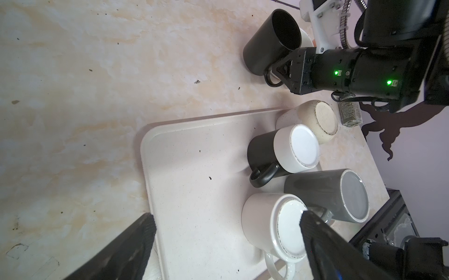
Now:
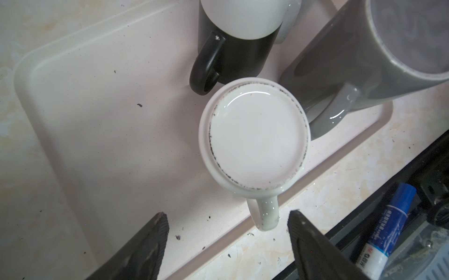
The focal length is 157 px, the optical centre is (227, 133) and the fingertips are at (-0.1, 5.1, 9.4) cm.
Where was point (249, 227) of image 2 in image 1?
[266, 279]
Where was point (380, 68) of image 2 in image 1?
[340, 208]
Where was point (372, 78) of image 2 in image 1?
[336, 210]
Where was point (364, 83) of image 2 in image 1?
[333, 211]
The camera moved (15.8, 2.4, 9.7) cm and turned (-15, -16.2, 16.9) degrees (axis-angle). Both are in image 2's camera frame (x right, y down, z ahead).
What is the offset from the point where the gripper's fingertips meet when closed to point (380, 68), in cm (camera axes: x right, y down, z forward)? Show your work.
In image 1: (340, 208)
Lens distortion: small, but non-square pixels can throw off triangulation
Depth: about 9.3 cm
Right of the camera: about 9.1 cm
Down from the camera: about -3.6 cm
Offset = (right, down, depth) - fingertips = (9.1, -3.6, 9.3) - (-0.1, 5.1, 9.4) = (9.2, -8.7, -0.1) cm
Between the fingers? no
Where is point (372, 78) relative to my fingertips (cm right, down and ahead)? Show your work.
In image 1: (336, 210)
Lens distortion: small
Without the rotation = (336, 210) rotated by (15, 16.2, -16.9) degrees = (425, 131)
Shift in x = 425 - 372 = 53 px
Pixels from centre = 425 - 227 = 198 px
Depth = (focal length * move right - pixels from centre * move ahead) / shift = (157 * 15.8 - 198 * 9.7) / 53 = (2480.6 - 1920.6) / 53 = 560 / 53 = 10.6 cm
Right of the camera: about 9.8 cm
Down from the camera: about -3.5 cm
Offset = (right, down, depth) - fingertips = (9.8, -3.5, 10.6) - (-0.1, 5.1, 9.4) = (9.9, -8.6, 1.2) cm
Between the fingers? no
